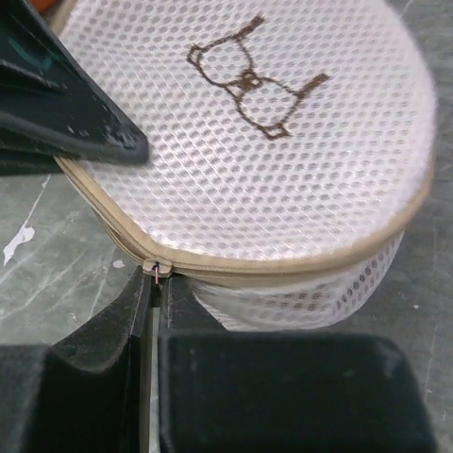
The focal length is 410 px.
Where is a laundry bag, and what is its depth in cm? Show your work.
Position in the image: (275, 90)
Endpoints: (60, 164), (432, 164)
Apparent size = 432 - 60 = 372 px
Real size: about 13.5 cm
Depth = focal length * real size / apparent size = 410 * 13.5 / 372 = 14.9 cm
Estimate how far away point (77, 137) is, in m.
0.143
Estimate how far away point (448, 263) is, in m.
0.245
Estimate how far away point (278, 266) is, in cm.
13.4
